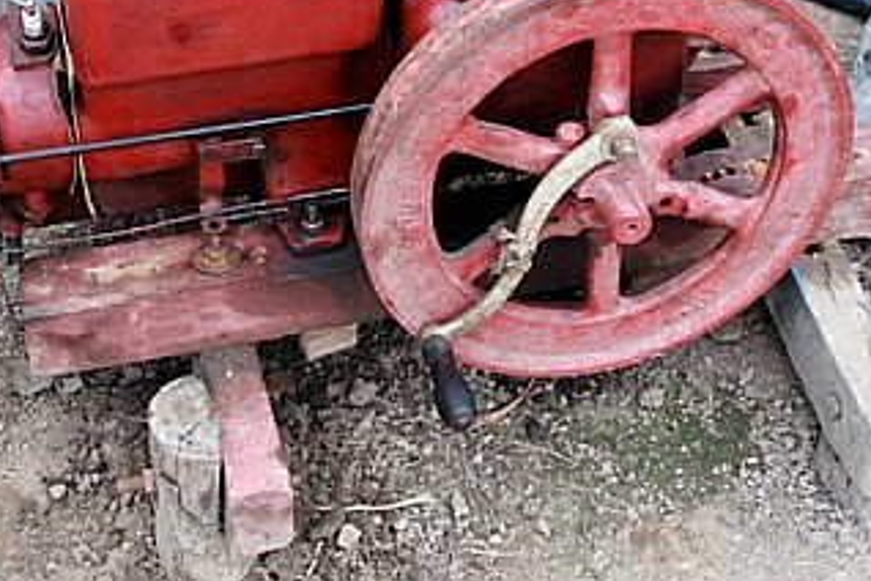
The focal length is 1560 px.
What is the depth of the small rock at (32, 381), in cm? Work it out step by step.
Edges: (11, 379), (54, 379)
Actual span ~ 6.8 cm
Span in the image = 54 - 11 = 43 px
Depth = focal length * actual span / span in the image = 1560 * 6.8 / 43 = 246.7 cm
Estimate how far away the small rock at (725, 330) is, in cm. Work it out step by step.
Edges: (712, 340), (743, 320)
Actual span ~ 6.0 cm
Span in the image = sqrt((743 - 712)**2 + (340 - 320)**2) = 37 px
Depth = focal length * actual span / span in the image = 1560 * 6.0 / 37 = 253.0 cm
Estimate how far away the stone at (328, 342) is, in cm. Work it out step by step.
Edges: (299, 348), (358, 333)
Actual span ~ 9.0 cm
Span in the image = sqrt((358 - 299)**2 + (348 - 333)**2) = 61 px
Depth = focal length * actual span / span in the image = 1560 * 9.0 / 61 = 230.2 cm
